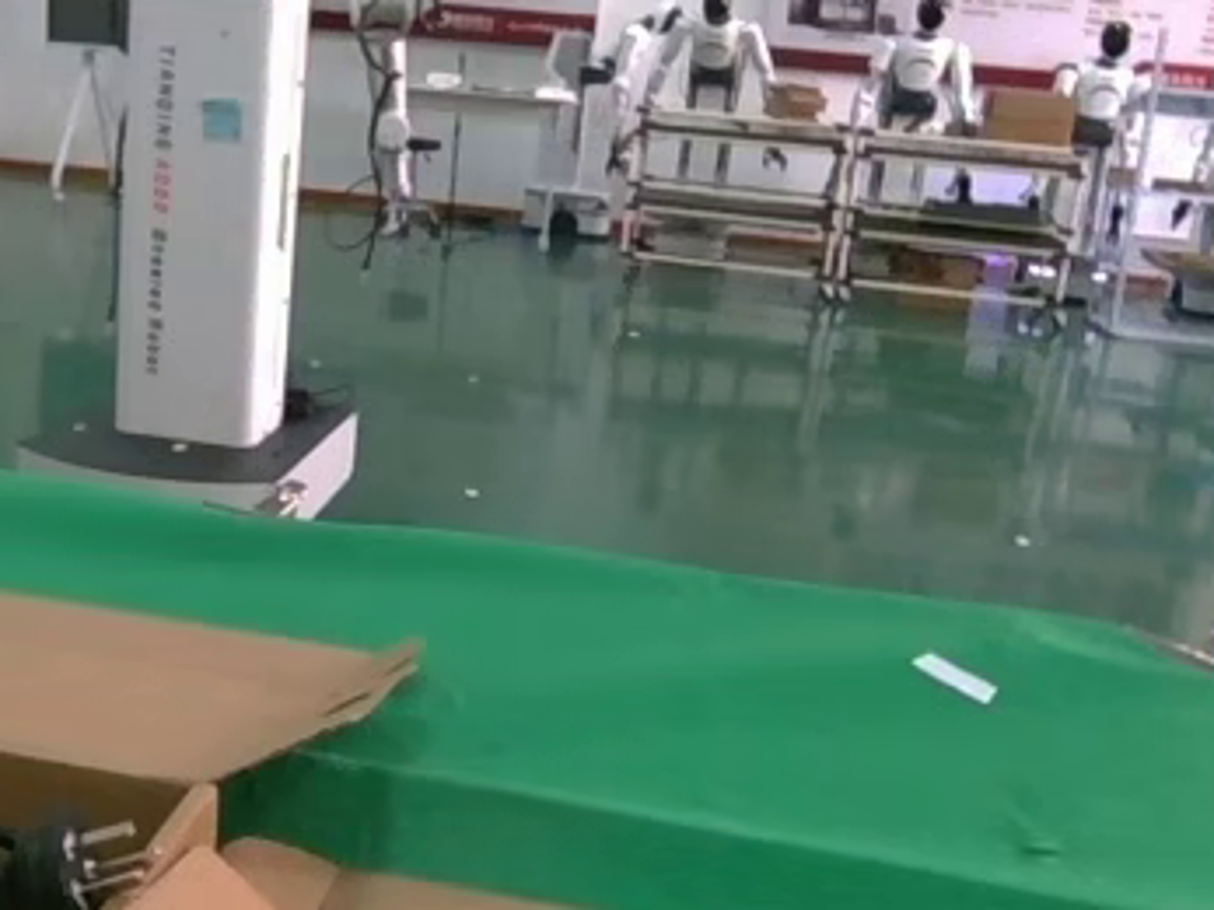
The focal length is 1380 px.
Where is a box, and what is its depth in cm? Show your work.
Location: (1023, 117)
Opposite edges: (989, 112), (1072, 122)
Size in pixels = √((1072 − 989)² + (122 − 112)²) = 84 px
Real size ≈ 32.8 cm
Distance = focal length × real size ÷ size in pixels = 1380 × 32.8 ÷ 84 = 538.9 cm
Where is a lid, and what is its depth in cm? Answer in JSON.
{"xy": [127, 694], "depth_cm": 55.6}
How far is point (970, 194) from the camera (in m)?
5.757
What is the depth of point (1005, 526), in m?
3.366
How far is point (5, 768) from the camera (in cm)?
45.1
